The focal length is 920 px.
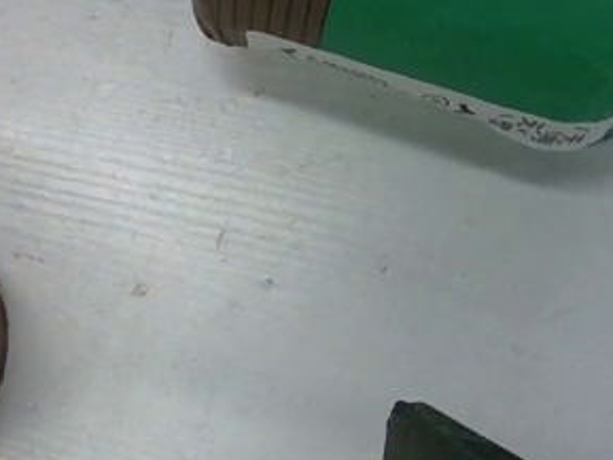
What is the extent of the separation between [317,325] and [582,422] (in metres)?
0.089

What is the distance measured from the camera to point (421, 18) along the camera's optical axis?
238 millimetres

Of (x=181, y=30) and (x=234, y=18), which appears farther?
(x=181, y=30)

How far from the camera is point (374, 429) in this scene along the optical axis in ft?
1.002

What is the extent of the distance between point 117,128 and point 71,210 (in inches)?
1.28

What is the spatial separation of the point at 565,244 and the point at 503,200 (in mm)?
24

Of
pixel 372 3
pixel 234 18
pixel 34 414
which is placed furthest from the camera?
pixel 34 414

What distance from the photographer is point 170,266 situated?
1.016 ft

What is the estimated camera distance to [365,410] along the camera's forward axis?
0.306 meters

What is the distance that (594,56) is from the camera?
0.237 meters

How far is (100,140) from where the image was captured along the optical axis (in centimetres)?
31.4

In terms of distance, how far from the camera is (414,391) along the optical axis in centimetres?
30.7

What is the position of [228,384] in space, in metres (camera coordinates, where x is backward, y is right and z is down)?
(-0.306, -0.027, 0.052)

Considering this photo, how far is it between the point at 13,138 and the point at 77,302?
0.062 metres

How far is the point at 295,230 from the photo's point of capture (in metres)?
0.312

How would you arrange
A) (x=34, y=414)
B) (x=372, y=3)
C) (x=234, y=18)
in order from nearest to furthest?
(x=372, y=3)
(x=234, y=18)
(x=34, y=414)

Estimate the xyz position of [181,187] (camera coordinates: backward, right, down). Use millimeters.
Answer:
(-313, -43, -14)

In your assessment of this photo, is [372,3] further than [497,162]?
No

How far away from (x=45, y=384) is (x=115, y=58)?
115 millimetres

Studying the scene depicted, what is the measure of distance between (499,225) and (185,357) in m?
0.111

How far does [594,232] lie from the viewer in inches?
12.38

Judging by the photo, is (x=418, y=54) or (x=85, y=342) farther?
(x=85, y=342)

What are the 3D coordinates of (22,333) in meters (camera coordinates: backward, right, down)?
(-0.306, -0.098, 0.036)
